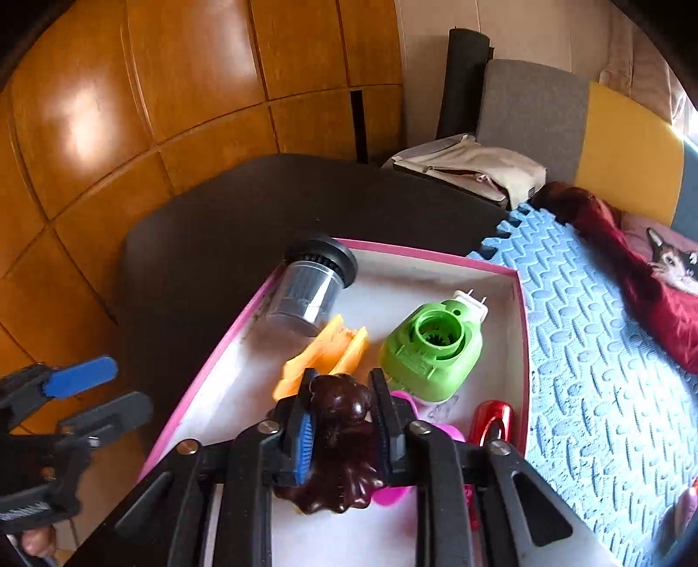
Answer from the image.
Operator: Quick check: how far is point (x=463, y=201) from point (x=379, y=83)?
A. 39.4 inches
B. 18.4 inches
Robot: A
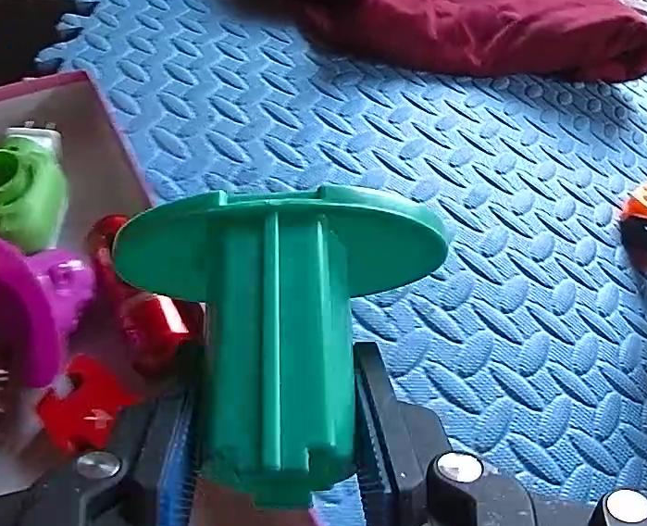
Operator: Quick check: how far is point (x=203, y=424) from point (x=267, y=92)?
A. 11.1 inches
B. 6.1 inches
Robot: A
